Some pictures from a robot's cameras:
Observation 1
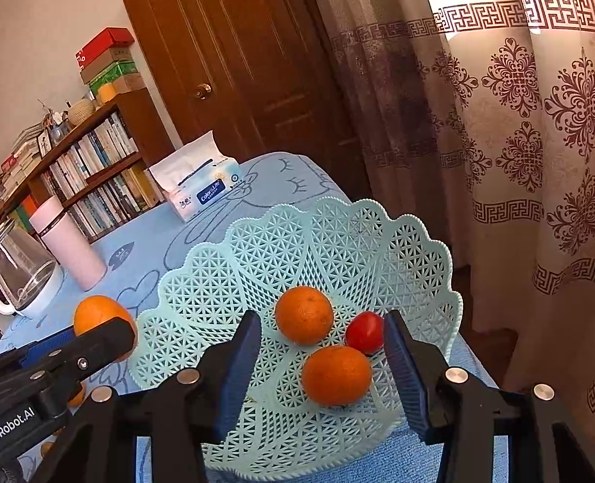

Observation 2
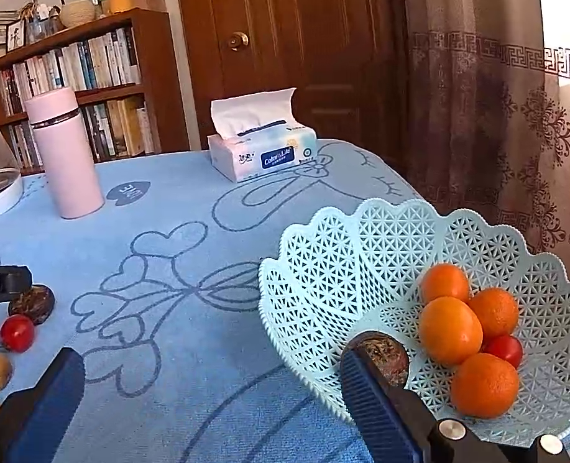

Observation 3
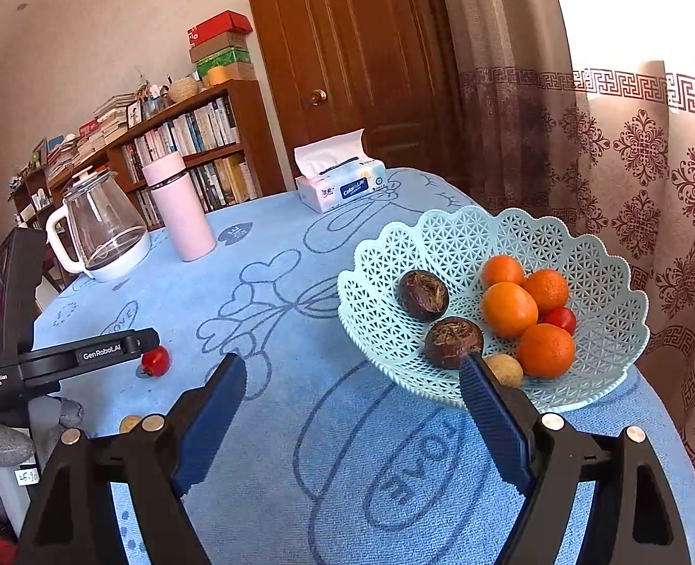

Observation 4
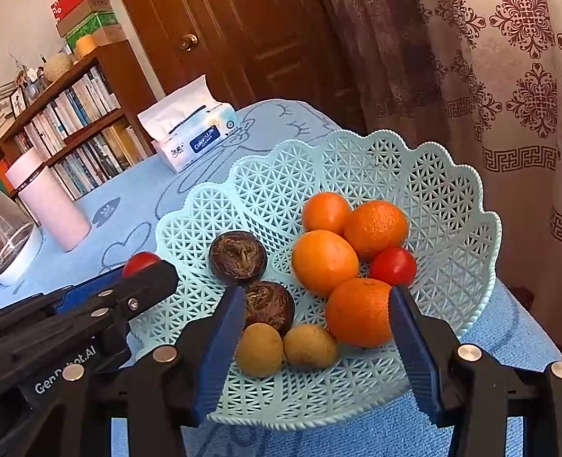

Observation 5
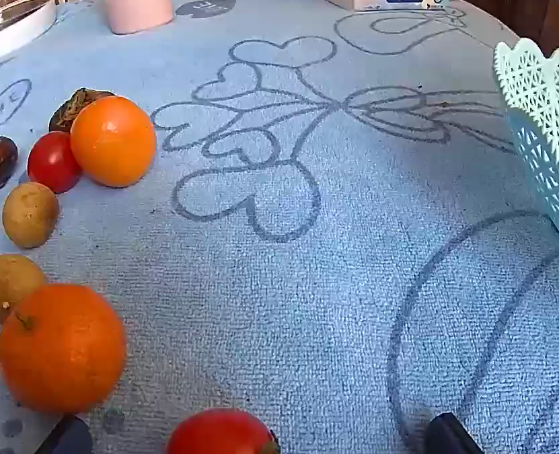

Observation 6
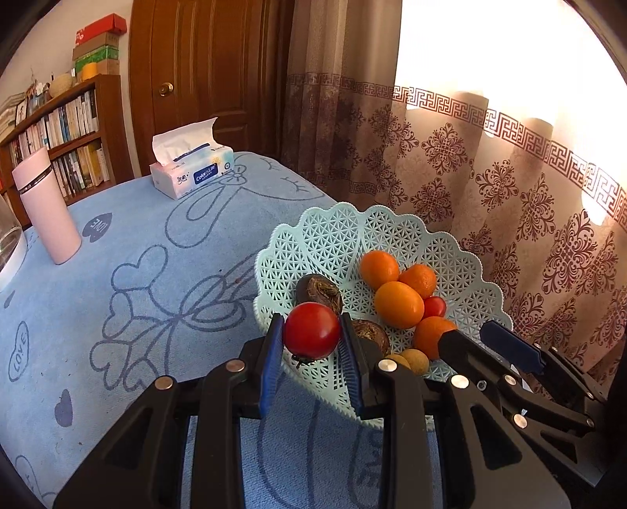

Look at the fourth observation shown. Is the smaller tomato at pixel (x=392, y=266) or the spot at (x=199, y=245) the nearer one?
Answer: The smaller tomato at pixel (x=392, y=266)
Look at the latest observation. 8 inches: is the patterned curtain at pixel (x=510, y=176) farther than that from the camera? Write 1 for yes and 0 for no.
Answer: 1
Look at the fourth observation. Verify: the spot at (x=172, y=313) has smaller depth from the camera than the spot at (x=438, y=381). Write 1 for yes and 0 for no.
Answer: 0
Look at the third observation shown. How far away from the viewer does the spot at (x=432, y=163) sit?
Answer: 49.1 inches
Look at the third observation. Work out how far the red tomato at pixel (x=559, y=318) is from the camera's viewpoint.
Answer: 7.2 inches
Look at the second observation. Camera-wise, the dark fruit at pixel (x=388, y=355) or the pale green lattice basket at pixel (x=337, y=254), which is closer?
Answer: The dark fruit
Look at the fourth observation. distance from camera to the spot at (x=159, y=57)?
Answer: 45.7 inches
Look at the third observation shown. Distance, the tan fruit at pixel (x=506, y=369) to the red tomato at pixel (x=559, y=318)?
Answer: 2.5 inches
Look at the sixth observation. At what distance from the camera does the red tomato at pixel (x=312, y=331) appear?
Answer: 4.2 inches
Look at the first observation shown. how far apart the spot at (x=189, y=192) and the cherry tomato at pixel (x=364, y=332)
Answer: 14.5 inches
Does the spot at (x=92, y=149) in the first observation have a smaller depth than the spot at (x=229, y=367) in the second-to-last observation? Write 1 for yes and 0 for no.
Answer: 0
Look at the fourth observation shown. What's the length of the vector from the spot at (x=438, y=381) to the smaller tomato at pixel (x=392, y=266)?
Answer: 4.2 inches
